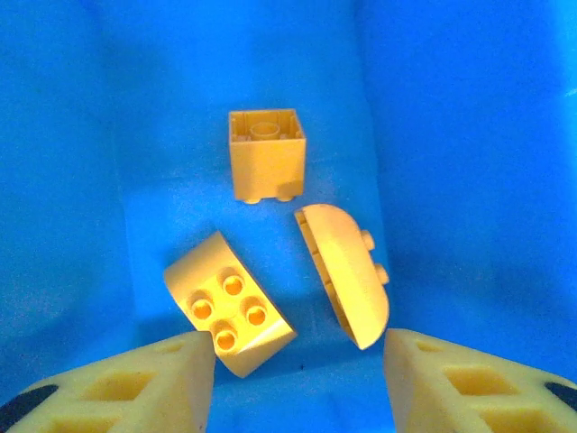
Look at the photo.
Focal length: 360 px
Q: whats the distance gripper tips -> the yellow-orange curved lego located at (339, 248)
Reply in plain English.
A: The Euclidean distance from the gripper fingertips to the yellow-orange curved lego located at (339, 248) is 5.9 cm.
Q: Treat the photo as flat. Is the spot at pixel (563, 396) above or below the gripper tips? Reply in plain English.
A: In the photo, the spot at pixel (563, 396) is below the gripper tips.
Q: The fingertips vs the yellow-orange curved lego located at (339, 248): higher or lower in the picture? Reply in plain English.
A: In the picture, the fingertips appear lower than the yellow-orange curved lego located at (339, 248).
